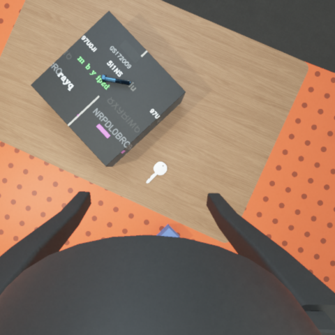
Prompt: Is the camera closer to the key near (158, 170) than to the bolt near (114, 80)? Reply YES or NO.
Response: NO

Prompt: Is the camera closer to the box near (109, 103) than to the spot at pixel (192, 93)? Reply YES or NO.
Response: YES

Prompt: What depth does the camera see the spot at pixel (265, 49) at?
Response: About 44.9 centimeters

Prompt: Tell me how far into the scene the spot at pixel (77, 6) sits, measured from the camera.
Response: About 41.4 centimeters

